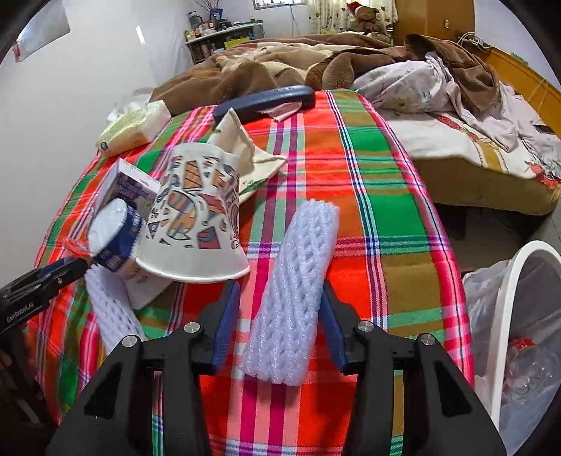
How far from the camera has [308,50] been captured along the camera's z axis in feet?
1.73

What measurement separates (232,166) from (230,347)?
0.364 ft

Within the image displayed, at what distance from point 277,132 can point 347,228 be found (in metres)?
0.15

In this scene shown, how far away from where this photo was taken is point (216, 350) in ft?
0.23

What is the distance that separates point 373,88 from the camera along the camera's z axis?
14.96 inches

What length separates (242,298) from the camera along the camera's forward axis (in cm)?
13.4

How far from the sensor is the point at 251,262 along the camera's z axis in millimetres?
148

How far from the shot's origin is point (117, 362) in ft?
0.17

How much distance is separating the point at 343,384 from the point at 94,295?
177 millimetres

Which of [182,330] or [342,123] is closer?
[182,330]

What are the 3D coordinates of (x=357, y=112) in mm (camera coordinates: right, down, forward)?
(114, -166, 249)

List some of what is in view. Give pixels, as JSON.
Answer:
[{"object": "white foam net sleeve", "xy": [293, 294]}]

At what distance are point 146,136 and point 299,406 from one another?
394 millimetres

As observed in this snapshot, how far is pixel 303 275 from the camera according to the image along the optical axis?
114 millimetres

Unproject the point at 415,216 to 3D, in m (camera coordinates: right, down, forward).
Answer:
(0.112, -0.013, 0.145)

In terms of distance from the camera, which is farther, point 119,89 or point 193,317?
point 119,89

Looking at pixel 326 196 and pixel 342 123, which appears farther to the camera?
pixel 342 123

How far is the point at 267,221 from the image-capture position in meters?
0.17
